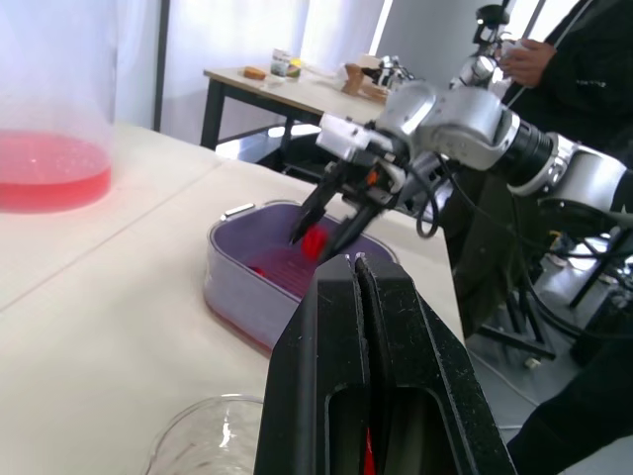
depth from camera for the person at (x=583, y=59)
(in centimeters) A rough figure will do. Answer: around 86 cm
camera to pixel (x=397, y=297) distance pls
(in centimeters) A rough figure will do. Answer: around 7 cm
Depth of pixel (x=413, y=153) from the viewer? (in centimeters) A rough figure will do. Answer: around 35 cm
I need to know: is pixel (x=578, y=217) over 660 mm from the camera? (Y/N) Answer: N
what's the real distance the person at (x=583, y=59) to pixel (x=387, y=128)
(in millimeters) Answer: around 801 mm
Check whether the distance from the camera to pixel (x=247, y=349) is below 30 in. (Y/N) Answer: Y
